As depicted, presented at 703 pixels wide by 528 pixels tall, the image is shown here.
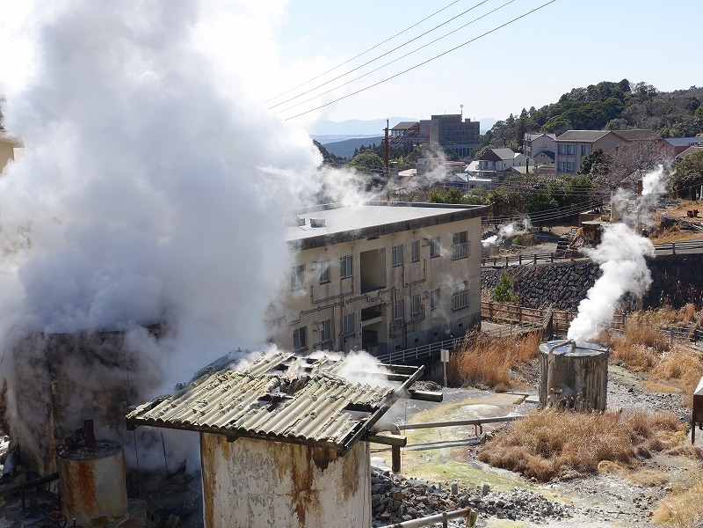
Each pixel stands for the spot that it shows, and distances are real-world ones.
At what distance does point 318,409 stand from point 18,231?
32.7ft

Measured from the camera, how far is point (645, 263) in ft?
115

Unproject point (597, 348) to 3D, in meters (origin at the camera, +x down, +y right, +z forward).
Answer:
(2.10, 6.16, 19.09)

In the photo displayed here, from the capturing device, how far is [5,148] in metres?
20.4

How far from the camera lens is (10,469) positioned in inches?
491

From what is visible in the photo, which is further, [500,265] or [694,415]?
[500,265]

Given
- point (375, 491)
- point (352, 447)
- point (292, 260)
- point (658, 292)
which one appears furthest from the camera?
point (658, 292)

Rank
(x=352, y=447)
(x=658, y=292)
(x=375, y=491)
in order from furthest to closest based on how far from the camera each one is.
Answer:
(x=658, y=292)
(x=375, y=491)
(x=352, y=447)

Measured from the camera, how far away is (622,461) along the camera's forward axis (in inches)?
622

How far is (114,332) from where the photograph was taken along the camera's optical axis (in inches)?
481

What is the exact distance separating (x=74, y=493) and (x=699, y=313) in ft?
95.8

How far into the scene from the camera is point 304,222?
2500 cm

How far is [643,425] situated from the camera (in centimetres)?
1752

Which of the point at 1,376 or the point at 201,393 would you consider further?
the point at 1,376

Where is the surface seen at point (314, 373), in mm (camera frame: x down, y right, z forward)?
(1466, -500, 10203)

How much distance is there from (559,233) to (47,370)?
39.4 metres

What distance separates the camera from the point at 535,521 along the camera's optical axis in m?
12.7

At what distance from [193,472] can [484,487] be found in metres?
5.19

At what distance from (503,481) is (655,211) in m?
36.3

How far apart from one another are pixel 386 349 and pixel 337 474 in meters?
17.4

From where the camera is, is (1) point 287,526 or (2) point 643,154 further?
(2) point 643,154

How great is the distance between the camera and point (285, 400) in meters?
9.35

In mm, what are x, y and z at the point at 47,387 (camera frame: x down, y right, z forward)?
(1954, -4806, 12055)
